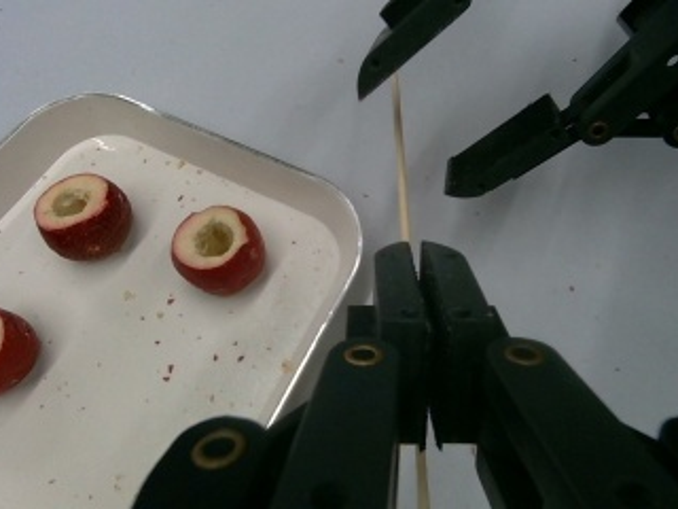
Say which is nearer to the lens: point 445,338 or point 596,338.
point 445,338
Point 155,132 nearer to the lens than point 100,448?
no
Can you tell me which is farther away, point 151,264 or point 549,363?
point 151,264
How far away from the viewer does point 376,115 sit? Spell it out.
eight inches
